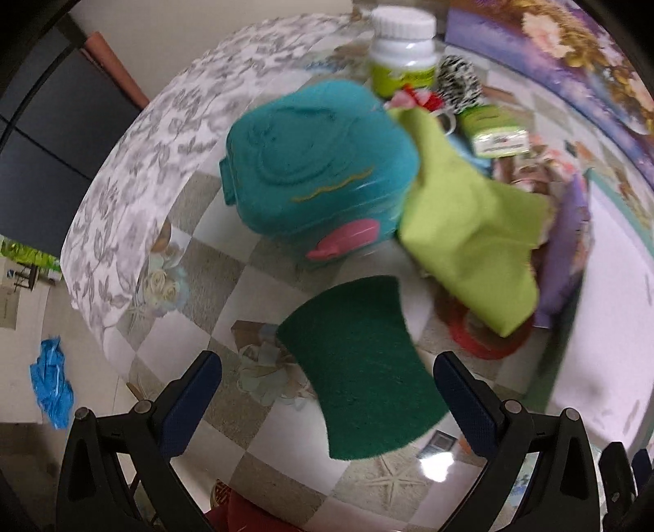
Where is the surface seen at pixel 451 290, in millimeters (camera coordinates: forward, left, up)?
(119, -65, -5)

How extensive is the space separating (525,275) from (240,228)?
19.9 centimetres

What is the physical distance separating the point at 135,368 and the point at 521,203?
0.343 metres

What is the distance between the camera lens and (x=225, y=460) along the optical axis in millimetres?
148

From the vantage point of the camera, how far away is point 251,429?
0.153m

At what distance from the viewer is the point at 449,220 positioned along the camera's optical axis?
13.6 centimetres

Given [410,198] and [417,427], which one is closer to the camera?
[417,427]

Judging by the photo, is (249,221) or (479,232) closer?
(249,221)

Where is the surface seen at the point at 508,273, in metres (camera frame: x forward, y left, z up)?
(0.102, -0.093, 0.004)

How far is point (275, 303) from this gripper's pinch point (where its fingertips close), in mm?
57

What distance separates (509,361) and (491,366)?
0.053 ft

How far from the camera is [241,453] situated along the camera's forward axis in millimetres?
149

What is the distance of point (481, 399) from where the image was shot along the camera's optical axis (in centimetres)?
6.6

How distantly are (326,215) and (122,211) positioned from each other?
0.304m

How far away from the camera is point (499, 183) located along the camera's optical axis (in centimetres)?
13.1

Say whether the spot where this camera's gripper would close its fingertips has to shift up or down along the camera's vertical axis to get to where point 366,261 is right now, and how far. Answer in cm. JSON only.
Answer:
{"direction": "up", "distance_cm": 4.8}

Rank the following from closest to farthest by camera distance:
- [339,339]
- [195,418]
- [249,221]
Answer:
[195,418] → [249,221] → [339,339]

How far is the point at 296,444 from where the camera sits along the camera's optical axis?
0.479 ft

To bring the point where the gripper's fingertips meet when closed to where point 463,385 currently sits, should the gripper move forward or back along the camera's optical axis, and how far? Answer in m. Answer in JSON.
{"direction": "back", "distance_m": 0.055}

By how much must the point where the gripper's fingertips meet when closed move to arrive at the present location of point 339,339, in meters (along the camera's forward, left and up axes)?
(0.000, -0.007, 0.004)

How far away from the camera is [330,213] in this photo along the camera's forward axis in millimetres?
94

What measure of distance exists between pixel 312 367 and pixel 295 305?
5.1 cm

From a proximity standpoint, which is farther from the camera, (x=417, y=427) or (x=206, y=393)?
(x=417, y=427)

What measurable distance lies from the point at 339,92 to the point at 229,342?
6.85 inches

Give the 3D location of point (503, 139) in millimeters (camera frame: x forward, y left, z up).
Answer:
(124, -127, 101)

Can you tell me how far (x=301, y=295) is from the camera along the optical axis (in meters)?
0.170

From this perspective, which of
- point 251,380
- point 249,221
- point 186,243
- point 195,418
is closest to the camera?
point 195,418
